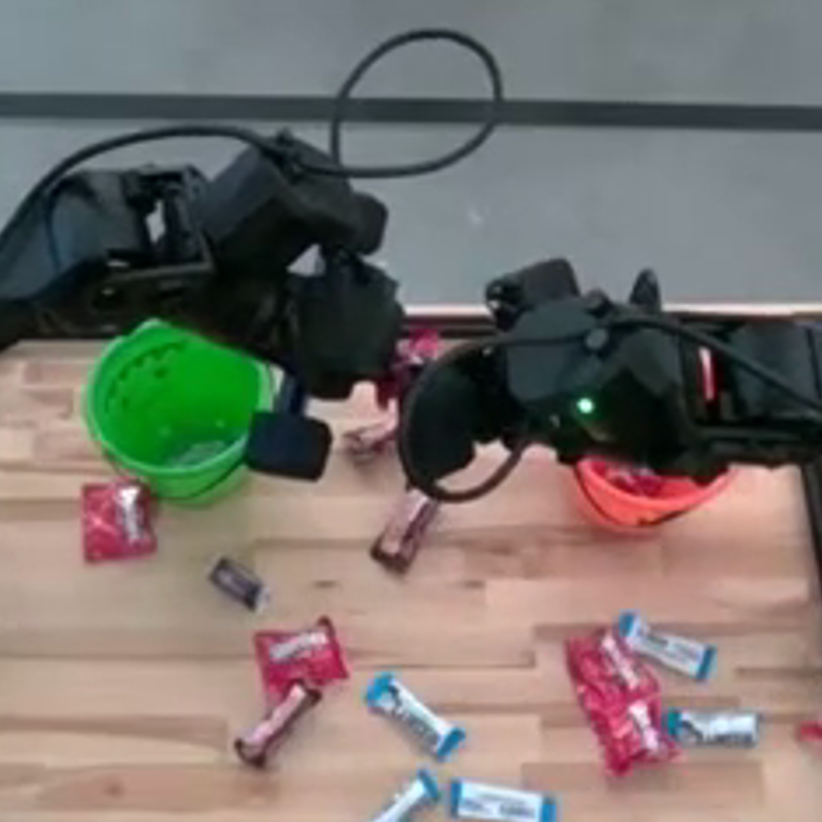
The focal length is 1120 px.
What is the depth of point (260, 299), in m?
0.655
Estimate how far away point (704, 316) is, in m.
0.592
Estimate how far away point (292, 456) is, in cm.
69.3
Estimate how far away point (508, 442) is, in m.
0.679
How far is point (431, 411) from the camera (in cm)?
61.9
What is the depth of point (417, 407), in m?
0.624
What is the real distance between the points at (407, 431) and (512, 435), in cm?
7.6
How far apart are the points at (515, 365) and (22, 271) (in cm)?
27.9
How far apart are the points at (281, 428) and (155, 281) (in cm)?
15.0
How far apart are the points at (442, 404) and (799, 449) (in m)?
0.187
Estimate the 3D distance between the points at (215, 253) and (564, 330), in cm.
19.1
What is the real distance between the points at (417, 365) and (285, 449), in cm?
10.8
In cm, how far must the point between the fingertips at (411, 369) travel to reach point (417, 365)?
1.7
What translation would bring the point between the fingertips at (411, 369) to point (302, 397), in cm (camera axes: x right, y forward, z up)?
-7.1, -2.9, -2.1
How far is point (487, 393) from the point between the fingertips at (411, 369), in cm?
9.1
